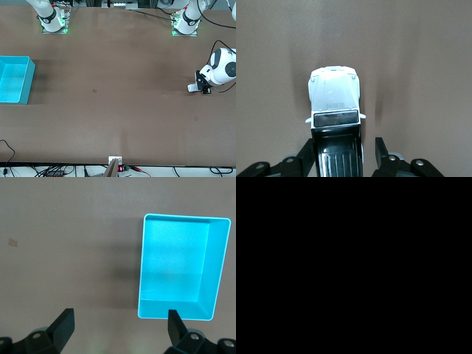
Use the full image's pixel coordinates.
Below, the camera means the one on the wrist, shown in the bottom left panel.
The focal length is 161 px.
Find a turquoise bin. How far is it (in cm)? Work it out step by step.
Pixel: (215, 267)
Edge pixels: (141, 265), (222, 270)
Size in the image = sqrt((222 - 141)^2 + (270 - 265)^2) = 81 px
Physical size ≈ 25.4 cm
Distance = focal length * physical size / size in the image = 161 * 25.4 / 81 = 50.5 cm
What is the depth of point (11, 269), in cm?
56.4
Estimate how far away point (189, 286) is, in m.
0.585
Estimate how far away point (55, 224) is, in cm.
53.0
